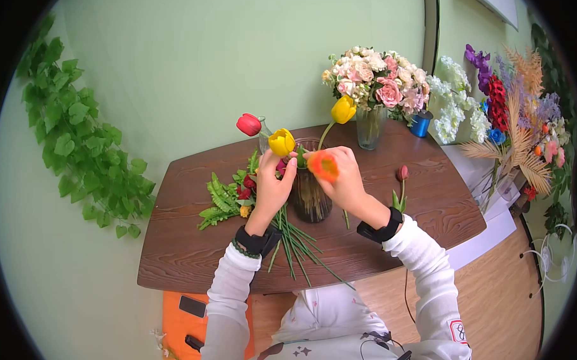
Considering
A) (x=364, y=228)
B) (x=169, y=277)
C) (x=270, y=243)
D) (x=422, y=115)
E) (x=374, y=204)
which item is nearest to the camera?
(x=374, y=204)

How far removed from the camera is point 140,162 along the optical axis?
0.586 metres

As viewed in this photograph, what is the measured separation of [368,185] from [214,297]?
49.4 cm

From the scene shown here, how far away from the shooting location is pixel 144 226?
0.672 metres

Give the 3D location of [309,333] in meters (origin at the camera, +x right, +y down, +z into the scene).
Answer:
(0.056, 0.417, 0.406)

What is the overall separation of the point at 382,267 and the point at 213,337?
39.2 cm

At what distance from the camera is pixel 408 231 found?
0.279 m

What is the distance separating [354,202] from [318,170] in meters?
0.102

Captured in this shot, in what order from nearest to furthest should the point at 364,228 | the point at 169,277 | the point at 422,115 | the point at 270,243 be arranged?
the point at 364,228 < the point at 270,243 < the point at 169,277 < the point at 422,115

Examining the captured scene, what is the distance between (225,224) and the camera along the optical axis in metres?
0.542

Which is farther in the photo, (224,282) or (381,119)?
(381,119)

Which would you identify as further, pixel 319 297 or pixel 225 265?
pixel 319 297

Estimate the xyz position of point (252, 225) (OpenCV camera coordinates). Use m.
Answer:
(-0.064, 0.080, 0.332)

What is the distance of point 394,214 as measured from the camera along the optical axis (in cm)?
29.5

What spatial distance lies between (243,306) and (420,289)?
34.0 centimetres

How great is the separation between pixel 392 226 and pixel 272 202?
21.1 centimetres

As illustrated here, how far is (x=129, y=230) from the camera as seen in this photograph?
62.9cm

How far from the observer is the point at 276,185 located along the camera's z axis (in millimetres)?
328

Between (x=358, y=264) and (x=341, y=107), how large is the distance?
0.349 m

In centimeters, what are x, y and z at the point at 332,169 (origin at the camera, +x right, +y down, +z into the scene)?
(5.5, -1.4, 23.9)

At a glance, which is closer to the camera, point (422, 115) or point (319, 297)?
point (319, 297)

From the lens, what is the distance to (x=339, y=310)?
0.441 meters

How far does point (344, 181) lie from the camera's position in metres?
0.289
